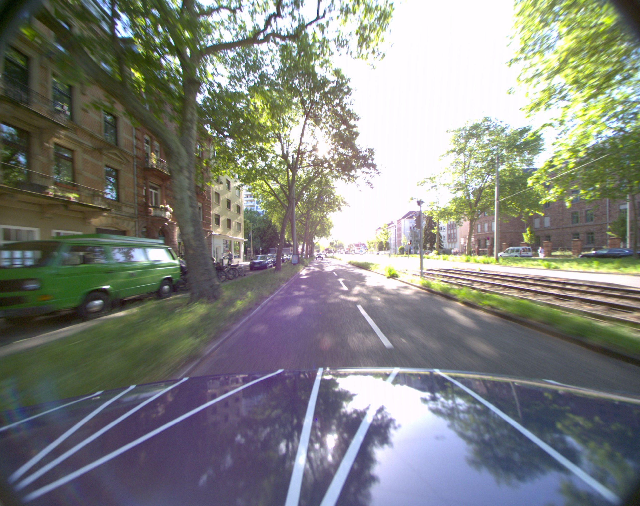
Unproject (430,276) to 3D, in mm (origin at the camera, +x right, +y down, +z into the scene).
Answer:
(7376, 1396, 15157)

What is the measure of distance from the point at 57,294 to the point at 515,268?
94.3 ft

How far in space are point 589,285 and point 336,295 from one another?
10841 mm

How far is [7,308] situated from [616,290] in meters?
17.7

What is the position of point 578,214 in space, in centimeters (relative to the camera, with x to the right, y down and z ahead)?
(4504, -717, 3931)

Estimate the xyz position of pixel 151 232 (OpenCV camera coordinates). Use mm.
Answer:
(-13522, -1862, 17943)

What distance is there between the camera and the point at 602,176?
18267 millimetres

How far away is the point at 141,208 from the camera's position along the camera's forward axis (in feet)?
54.8

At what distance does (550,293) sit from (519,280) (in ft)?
12.3

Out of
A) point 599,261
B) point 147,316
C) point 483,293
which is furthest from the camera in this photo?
point 599,261

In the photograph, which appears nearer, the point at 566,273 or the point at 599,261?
the point at 566,273

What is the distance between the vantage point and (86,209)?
11.8 metres

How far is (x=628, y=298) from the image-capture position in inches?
299

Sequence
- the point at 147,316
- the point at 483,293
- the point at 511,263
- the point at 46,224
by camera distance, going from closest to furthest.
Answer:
the point at 147,316
the point at 483,293
the point at 46,224
the point at 511,263

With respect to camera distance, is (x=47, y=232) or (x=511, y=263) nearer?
(x=47, y=232)

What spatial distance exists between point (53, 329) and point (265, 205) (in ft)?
112

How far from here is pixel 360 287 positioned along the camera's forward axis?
10.5m

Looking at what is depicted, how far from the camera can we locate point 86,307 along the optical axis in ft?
16.4

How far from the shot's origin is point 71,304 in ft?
15.4

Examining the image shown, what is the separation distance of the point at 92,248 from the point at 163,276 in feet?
7.67

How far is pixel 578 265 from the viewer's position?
1692 centimetres

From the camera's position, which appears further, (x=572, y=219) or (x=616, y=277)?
(x=572, y=219)

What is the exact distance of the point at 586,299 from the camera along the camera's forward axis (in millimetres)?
7466
